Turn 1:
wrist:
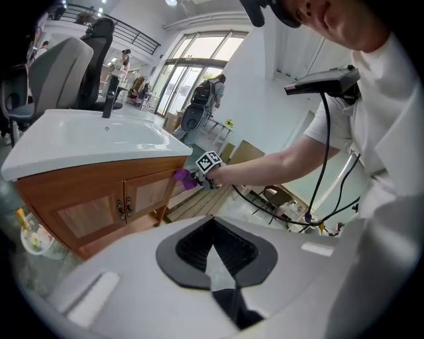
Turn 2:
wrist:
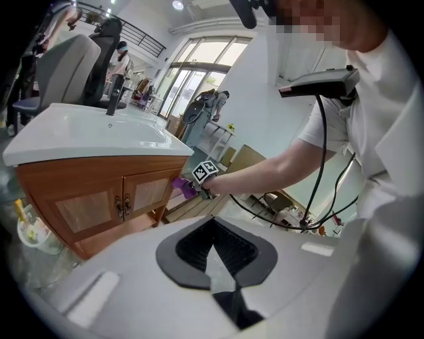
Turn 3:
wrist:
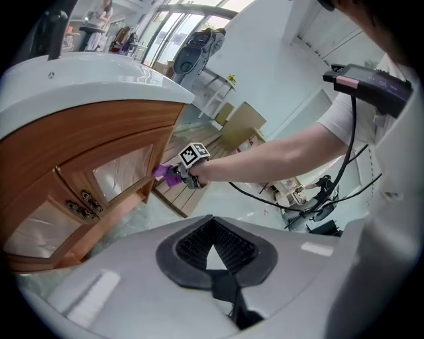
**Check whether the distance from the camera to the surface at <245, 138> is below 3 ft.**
No.

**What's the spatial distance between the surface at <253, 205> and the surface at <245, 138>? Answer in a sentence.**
Measured point to point, the surface at <253, 205> and the surface at <245, 138> are 4.9 ft apart.

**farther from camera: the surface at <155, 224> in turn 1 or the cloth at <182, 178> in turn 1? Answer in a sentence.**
For the surface at <155, 224> in turn 1 versus the cloth at <182, 178> in turn 1, the deeper object is the surface at <155, 224> in turn 1.

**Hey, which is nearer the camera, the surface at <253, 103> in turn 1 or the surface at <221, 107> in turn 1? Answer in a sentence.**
Of the surface at <253, 103> in turn 1 and the surface at <221, 107> in turn 1, the camera is closer to the surface at <253, 103> in turn 1.

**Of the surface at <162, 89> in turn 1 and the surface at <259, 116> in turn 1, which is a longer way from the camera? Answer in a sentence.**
Between the surface at <162, 89> in turn 1 and the surface at <259, 116> in turn 1, the object deeper in the scene is the surface at <162, 89> in turn 1.

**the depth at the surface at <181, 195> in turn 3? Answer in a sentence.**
The distance between the lens and the surface at <181, 195> in turn 3 is 2.7 ft.

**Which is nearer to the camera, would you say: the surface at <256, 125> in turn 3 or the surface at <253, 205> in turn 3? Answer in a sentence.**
Between the surface at <256, 125> in turn 3 and the surface at <253, 205> in turn 3, the lens is nearest to the surface at <253, 205> in turn 3.

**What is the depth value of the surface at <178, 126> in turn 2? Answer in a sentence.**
The camera sees the surface at <178, 126> in turn 2 at a depth of 7.5 ft.

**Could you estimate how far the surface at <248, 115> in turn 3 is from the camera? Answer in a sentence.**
Looking through the camera, the surface at <248, 115> in turn 3 is about 6.4 ft away.

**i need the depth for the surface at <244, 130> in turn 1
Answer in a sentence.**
The surface at <244, 130> in turn 1 appears at a camera distance of 7.7 ft.

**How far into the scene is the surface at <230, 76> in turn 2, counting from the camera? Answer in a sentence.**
The depth of the surface at <230, 76> in turn 2 is 7.4 ft.

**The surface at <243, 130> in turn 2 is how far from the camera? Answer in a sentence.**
Measured from the camera, the surface at <243, 130> in turn 2 is 7.8 ft away.

